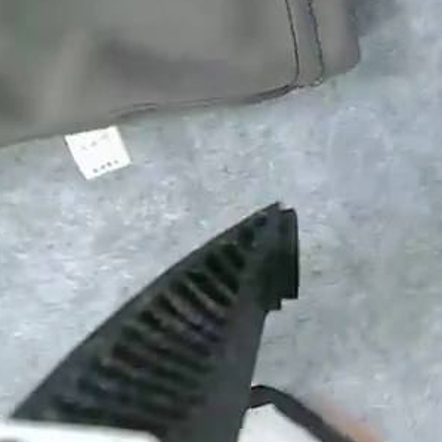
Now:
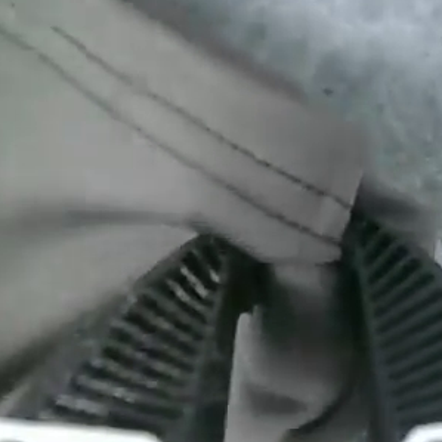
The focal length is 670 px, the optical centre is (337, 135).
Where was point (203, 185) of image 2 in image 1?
out of view
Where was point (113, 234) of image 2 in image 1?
out of view
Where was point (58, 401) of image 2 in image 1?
on the gripper
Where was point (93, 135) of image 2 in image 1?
out of view
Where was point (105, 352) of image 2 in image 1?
on the gripper
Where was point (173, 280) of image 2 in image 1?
on the gripper
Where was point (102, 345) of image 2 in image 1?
on the gripper
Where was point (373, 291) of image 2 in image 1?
on the gripper
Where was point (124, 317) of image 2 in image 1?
on the gripper
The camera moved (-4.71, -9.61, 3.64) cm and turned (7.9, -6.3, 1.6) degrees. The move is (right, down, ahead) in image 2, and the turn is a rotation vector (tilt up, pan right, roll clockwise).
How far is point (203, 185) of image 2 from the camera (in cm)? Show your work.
In image 1: out of view, so can't triangulate
Estimated depth ≈ 14.1 cm
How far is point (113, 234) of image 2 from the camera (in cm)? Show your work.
In image 1: out of view, so can't triangulate
Estimated depth ≈ 15.1 cm
